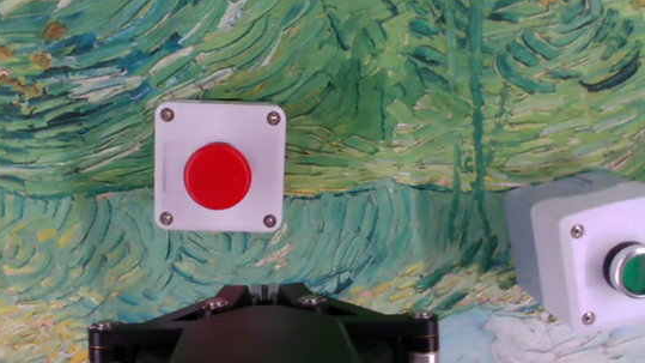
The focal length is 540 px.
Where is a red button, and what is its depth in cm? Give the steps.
Pixel: (218, 170)
Edges: (184, 176), (250, 176)
Size in pixels = 250 - 184 = 66 px
Real size: about 3.4 cm
Depth = focal length * real size / size in pixels = 540 * 3.4 / 66 = 27.8 cm
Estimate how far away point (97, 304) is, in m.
0.377
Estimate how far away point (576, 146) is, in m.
0.371
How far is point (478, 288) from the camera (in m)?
0.386
